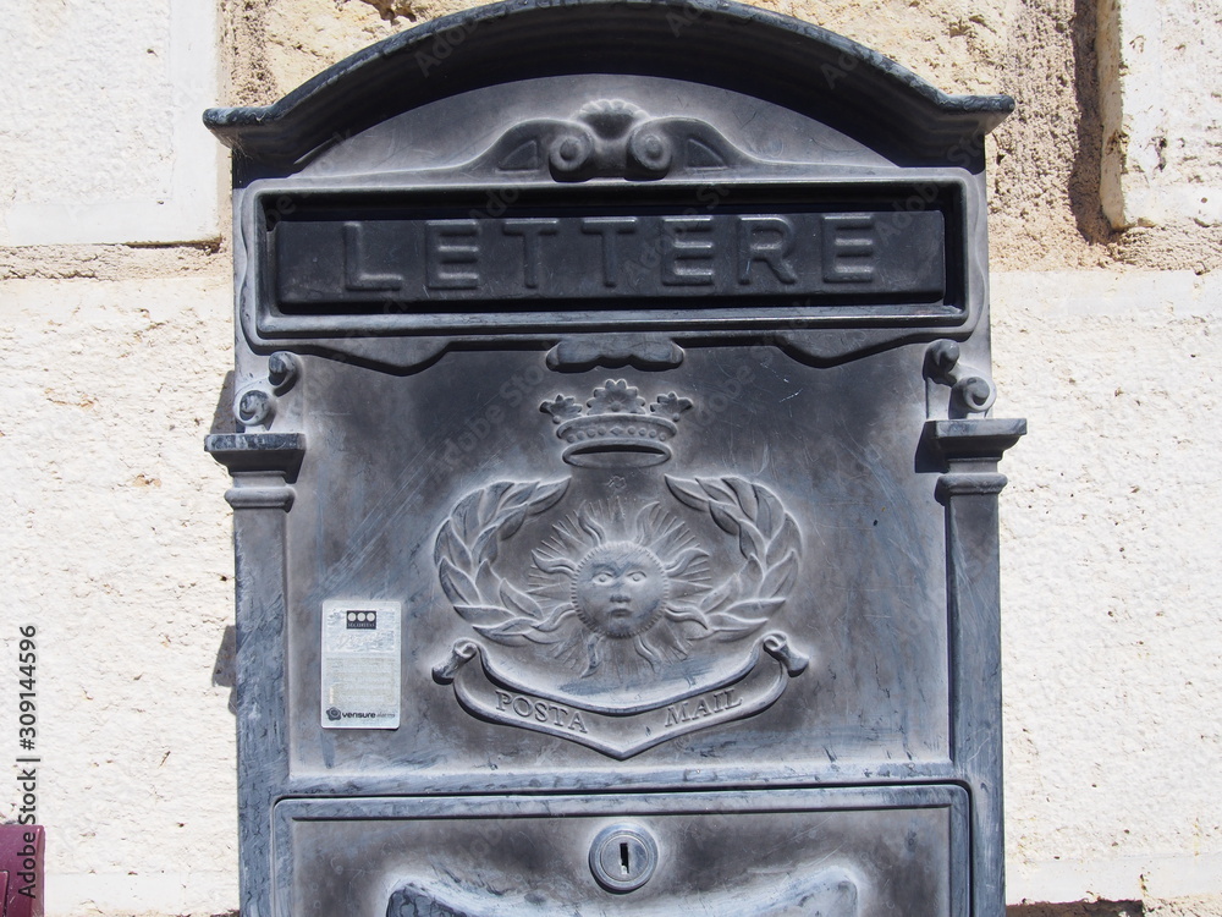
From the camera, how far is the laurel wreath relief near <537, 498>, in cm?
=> 38.8
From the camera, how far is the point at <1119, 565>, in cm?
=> 47.9
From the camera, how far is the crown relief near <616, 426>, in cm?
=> 38.7
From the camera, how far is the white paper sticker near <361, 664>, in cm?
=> 38.7
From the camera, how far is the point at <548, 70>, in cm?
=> 39.0
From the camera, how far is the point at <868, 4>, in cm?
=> 49.5
